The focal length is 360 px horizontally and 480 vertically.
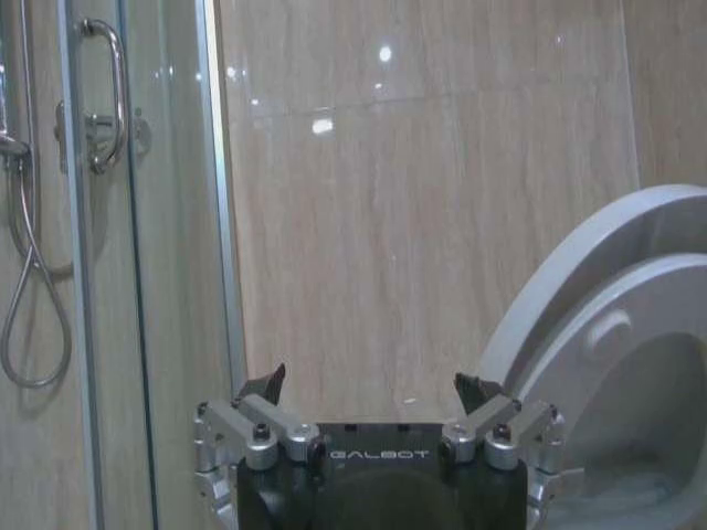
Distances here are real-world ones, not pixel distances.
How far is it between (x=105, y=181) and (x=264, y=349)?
483 millimetres

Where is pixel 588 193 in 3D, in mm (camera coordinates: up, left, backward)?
(153, -611, -941)

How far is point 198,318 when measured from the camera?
0.726 m

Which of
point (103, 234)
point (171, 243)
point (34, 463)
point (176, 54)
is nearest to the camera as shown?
point (103, 234)

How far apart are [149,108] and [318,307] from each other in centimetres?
48.0

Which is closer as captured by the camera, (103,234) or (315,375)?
(103,234)

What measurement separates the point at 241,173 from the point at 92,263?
494 millimetres

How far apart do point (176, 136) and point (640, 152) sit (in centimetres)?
113.7

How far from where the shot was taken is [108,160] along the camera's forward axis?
498 millimetres

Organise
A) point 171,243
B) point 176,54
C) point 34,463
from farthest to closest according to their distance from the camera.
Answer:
point 34,463, point 176,54, point 171,243

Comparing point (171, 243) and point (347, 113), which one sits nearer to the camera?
point (171, 243)

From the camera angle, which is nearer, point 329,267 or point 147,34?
point 147,34

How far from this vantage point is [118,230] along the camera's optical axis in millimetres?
493

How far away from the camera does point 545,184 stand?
941mm

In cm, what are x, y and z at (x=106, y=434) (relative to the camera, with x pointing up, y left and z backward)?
(-14.7, 30.0, -42.9)

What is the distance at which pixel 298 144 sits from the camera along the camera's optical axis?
0.919 m

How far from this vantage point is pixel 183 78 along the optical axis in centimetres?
77.0

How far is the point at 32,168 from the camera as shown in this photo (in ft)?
2.867

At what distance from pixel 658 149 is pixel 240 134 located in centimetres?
106.9

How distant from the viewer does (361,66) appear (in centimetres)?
93.0

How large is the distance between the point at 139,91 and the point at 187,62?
0.272m

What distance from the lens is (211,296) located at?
810mm

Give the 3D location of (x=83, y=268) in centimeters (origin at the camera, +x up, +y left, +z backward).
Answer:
(0.2, 33.8, -44.2)
